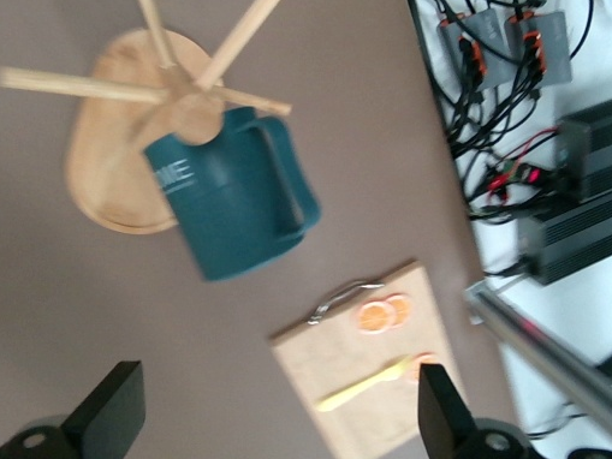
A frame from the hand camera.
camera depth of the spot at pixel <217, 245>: 11.2 inches
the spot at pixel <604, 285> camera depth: 33.7 inches
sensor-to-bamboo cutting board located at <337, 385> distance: 27.7 inches
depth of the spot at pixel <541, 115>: 25.5 inches
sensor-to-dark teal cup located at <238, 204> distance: 10.9 inches
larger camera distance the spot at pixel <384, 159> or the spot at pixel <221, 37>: the spot at pixel <384, 159>
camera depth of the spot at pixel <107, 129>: 18.4 inches
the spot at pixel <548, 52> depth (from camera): 22.2 inches
